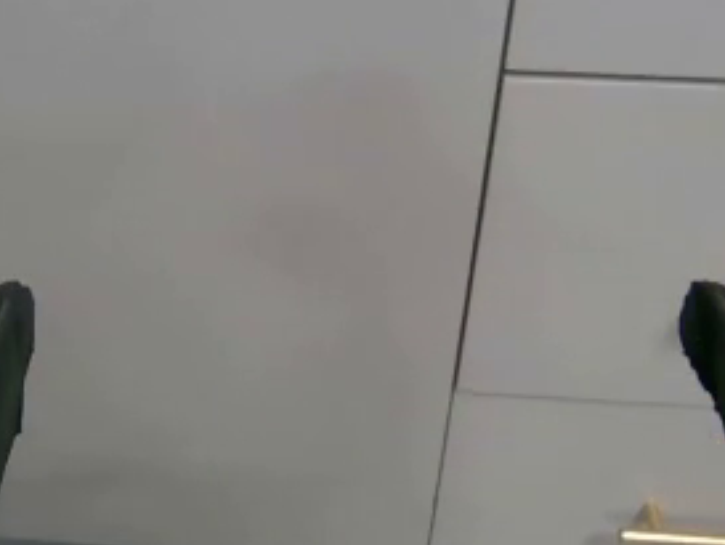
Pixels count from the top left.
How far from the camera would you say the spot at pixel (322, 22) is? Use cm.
37.7 cm

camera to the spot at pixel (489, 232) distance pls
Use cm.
44.3 cm

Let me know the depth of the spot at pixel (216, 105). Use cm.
40.4 cm

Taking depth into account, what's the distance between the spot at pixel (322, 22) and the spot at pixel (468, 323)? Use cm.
18.7 cm

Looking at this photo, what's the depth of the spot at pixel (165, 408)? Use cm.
54.6 cm

